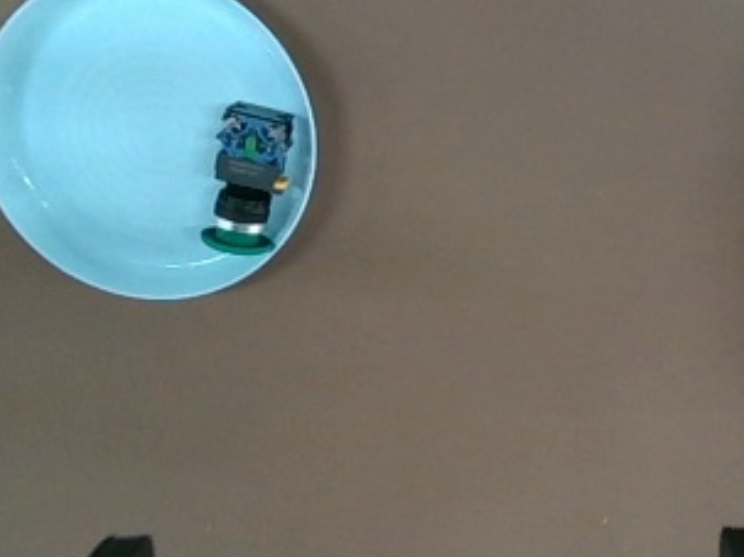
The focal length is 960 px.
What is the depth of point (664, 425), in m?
0.577
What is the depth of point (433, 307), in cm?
55.8
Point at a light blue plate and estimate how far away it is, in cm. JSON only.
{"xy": [111, 77], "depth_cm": 52.3}
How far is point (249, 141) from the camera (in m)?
0.507
